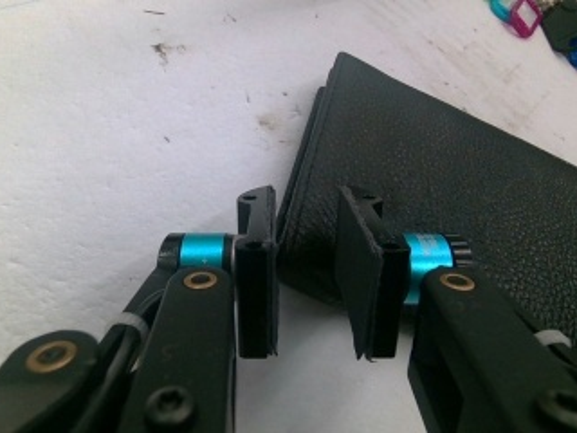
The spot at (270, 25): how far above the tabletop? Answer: ~0.0cm
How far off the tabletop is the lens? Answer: ~11.0cm
